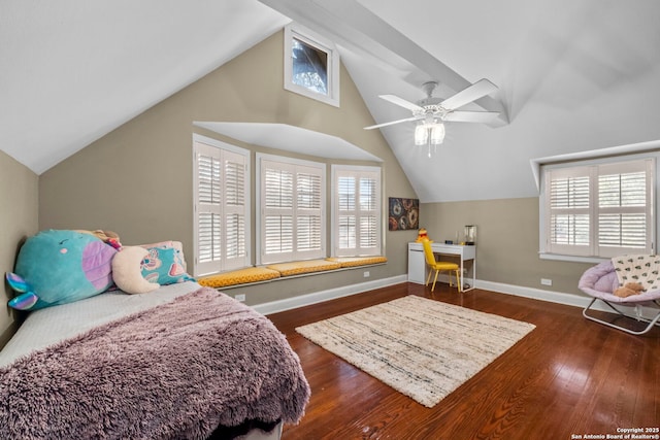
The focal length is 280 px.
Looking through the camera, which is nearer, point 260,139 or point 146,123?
point 146,123

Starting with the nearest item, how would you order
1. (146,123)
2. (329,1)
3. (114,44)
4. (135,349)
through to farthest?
(135,349) < (114,44) < (329,1) < (146,123)

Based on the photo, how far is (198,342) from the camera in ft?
3.73

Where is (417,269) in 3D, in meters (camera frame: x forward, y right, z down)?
(5.02, 1.58, 0.90)

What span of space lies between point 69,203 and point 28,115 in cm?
121

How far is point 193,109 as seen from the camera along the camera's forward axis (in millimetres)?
2869

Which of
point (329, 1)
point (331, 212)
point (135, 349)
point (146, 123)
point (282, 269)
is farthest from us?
point (331, 212)

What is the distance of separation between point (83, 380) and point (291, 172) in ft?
11.3

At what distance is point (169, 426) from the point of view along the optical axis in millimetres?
959

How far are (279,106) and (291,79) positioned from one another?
0.43 m

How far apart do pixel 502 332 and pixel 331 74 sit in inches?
151

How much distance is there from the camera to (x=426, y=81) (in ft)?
8.71

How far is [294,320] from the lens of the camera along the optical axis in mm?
3176

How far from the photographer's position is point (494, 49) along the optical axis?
8.96 feet

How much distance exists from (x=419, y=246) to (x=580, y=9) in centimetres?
355

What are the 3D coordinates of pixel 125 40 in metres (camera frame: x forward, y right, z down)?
(1.42, -1.06, -0.93)

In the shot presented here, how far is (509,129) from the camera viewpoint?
3.52m

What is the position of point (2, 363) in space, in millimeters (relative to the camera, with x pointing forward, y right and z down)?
(1000, -1185, 519)

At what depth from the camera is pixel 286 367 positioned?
1254mm

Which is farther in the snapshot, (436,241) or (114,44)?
(436,241)

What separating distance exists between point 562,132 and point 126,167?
4.68 metres

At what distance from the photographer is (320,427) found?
1.58 metres

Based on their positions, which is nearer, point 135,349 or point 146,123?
point 135,349
